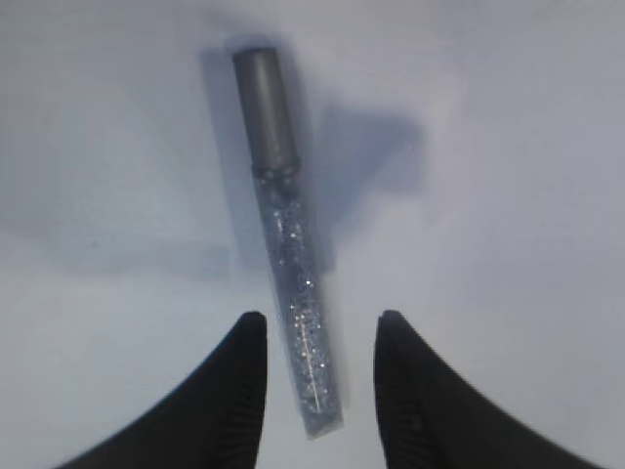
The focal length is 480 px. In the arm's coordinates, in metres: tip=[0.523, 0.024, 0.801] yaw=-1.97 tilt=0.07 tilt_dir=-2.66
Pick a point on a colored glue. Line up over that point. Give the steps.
Colored glue: pixel (278, 195)
Spot straight below the gripper: (316, 288)
Gap right in the picture ≈ -0.011 m
Gap up in the picture ≈ 0.028 m
Picture right, in the arm's axes = (cos(yaw), sin(yaw)) = (cos(-1.97), sin(-1.97)) = (-0.389, -0.921)
Picture up, in the arm's axes = (-sin(yaw), cos(yaw)) = (0.921, -0.389)
Move = gap right × picture right + gap up × picture up = -0.011 × (-0.389, -0.921) + 0.028 × (0.921, -0.389) = (0.030, -0.001) m
Target = tip + move = (0.523, 0.024) + (0.030, -0.001) = (0.553, 0.023) m
Distance to move = √(0.030² + (-0.001)²) = 0.030 m
Lined up before the move (within 0.02 m)? 0.030 ≥ 0.02, so no
